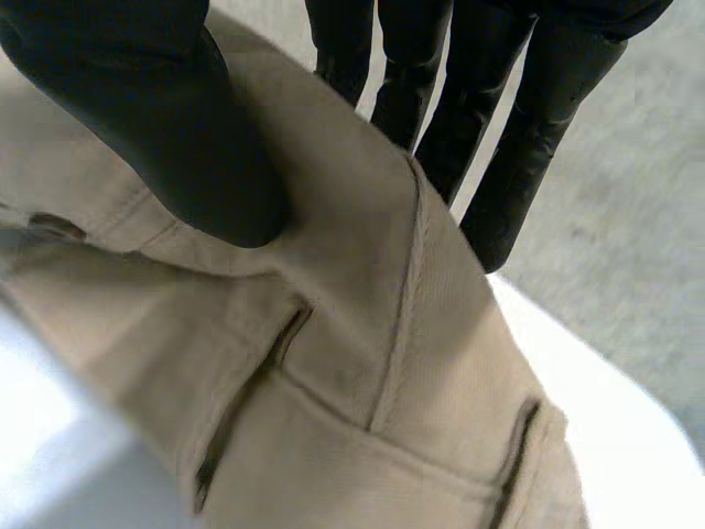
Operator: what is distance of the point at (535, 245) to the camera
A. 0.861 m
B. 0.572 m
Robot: B
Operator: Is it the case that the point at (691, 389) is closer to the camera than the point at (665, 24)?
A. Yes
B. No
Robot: B
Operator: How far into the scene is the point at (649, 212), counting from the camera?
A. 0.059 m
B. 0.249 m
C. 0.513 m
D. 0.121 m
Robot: C
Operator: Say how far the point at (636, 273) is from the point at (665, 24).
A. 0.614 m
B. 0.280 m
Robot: B
